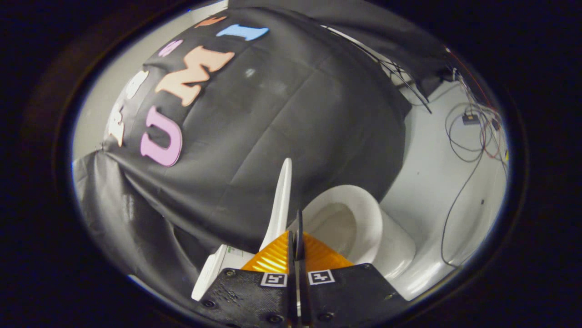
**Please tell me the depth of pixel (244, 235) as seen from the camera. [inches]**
23.0 inches

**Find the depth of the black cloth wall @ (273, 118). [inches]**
18.5 inches

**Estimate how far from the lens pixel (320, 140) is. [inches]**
19.4 inches

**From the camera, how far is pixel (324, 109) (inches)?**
18.3 inches

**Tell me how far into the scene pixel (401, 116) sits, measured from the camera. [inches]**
19.9 inches

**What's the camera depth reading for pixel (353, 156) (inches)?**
20.1 inches

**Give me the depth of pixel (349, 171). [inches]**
20.6 inches

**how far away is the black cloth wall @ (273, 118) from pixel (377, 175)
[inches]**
18.6 inches

